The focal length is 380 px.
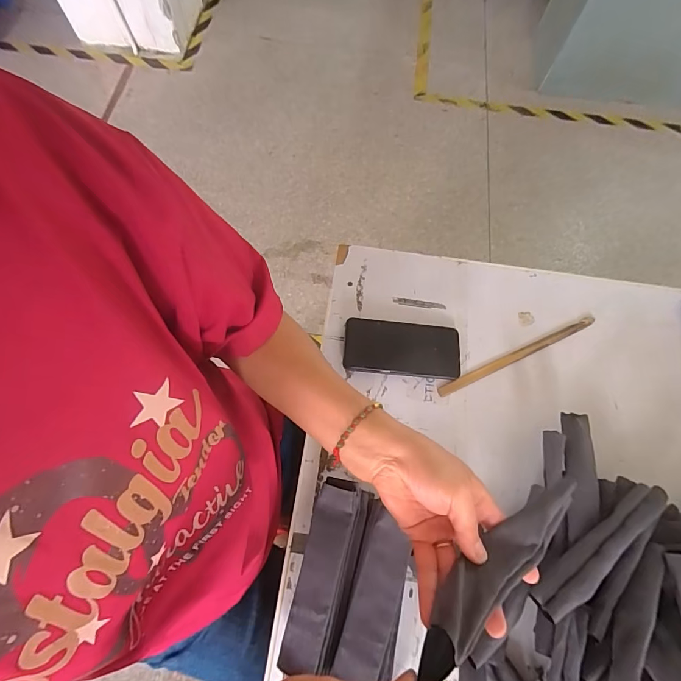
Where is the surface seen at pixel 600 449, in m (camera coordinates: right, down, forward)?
(0.352, 0.148, 0.508)

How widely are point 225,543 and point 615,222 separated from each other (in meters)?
1.964

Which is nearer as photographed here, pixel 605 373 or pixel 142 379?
pixel 142 379

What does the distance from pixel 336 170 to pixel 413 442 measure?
1650 mm

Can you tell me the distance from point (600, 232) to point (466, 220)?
23.16 inches

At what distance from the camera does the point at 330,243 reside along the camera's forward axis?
5.040ft

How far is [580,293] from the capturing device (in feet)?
1.912

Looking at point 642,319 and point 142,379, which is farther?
point 642,319

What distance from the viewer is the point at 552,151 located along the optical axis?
5.797 ft

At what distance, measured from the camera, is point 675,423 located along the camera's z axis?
524 millimetres

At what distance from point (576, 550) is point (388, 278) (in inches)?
16.27

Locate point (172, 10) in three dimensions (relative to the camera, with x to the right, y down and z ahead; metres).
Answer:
(-0.785, -1.544, 1.757)

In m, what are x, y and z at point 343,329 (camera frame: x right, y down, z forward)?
(0.004, -0.017, 0.562)

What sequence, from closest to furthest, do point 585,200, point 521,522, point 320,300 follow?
point 521,522
point 320,300
point 585,200

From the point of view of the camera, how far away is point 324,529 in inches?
17.00

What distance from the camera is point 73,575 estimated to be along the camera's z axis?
0.732 ft

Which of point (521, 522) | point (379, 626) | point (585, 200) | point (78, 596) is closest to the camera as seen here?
point (78, 596)

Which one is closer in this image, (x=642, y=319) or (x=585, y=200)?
(x=642, y=319)

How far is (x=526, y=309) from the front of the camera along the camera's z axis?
1.888ft

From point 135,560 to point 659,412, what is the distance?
649 millimetres

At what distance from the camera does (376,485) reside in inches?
12.49

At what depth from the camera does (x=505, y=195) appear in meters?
1.628

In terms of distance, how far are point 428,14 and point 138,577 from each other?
2708 mm
